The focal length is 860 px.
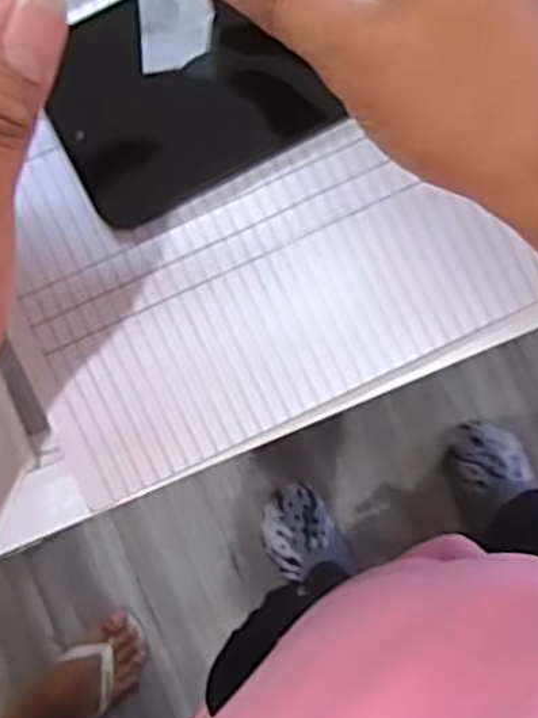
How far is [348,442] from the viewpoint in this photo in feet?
4.427

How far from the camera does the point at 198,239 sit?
33.7cm

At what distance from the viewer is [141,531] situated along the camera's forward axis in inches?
54.45

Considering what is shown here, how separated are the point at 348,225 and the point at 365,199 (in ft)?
0.039

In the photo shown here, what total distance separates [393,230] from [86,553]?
1156 millimetres

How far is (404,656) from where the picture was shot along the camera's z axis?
324 mm

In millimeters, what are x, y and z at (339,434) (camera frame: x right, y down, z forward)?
(114, 120, 1349)

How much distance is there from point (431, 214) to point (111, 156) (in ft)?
0.583

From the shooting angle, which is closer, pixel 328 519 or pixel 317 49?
pixel 317 49

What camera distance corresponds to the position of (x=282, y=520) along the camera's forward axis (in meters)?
1.330

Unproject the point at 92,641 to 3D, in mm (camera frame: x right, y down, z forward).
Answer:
(-268, 436, 1335)

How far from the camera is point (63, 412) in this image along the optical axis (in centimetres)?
33.5

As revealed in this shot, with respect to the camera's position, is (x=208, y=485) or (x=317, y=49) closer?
(x=317, y=49)

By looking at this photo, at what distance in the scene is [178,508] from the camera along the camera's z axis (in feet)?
4.533

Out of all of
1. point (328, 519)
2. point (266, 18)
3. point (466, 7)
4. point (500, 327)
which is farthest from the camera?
point (328, 519)

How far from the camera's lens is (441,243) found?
330 mm

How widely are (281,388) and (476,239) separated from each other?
9.6cm

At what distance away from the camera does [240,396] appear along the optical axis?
33.1 cm

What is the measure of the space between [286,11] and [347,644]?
0.240 metres

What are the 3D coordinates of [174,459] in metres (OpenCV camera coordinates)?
(-0.036, 0.039, 0.332)

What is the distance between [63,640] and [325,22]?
128.9 centimetres

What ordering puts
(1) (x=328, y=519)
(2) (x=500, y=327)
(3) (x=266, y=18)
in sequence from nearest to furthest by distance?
(3) (x=266, y=18), (2) (x=500, y=327), (1) (x=328, y=519)
